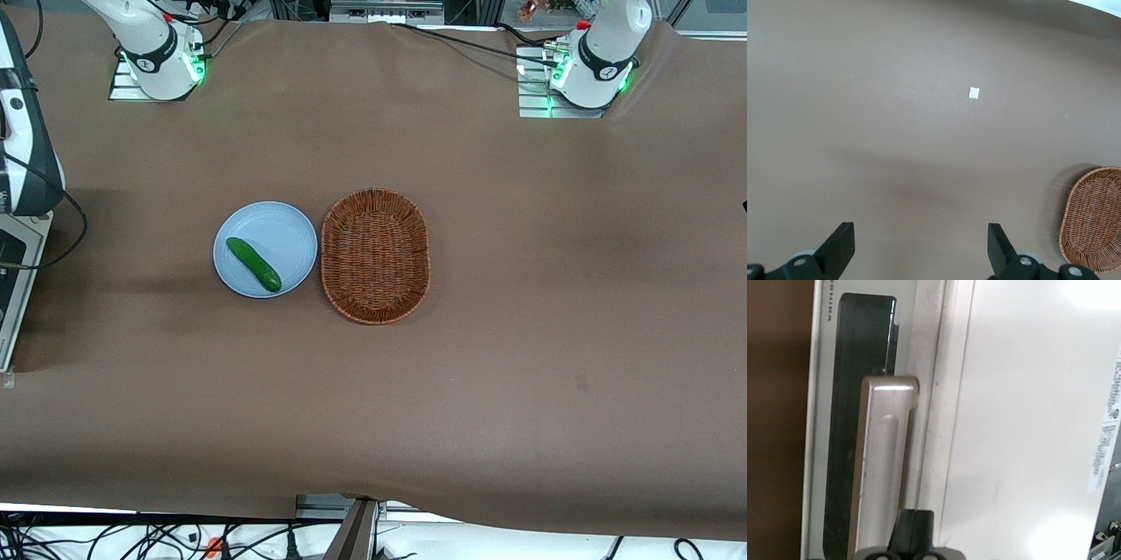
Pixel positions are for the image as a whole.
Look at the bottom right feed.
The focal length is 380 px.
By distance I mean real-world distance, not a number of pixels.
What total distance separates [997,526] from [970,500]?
1.46 inches

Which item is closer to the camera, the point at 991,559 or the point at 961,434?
the point at 961,434

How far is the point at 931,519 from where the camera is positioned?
0.143 m

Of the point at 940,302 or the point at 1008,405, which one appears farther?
the point at 1008,405

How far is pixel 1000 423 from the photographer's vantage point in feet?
0.706

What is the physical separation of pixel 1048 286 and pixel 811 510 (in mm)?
277

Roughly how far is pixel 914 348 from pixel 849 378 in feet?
0.292

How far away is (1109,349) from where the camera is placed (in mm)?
268

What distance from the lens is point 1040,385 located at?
0.748ft

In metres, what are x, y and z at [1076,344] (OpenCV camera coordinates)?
(0.093, -0.049, 0.240)

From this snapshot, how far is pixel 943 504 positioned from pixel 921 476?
2.2 cm

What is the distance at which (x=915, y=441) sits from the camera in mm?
197

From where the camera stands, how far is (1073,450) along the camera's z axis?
27.5 cm

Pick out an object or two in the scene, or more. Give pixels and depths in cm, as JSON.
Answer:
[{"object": "shut oven door", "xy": [866, 405], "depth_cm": 18.6}]

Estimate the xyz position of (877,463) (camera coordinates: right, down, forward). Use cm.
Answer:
(-2.9, 2.2, 19.5)

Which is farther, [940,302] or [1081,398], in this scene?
[1081,398]

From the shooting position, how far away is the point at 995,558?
25.2 cm

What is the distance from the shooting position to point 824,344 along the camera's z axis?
0.308m
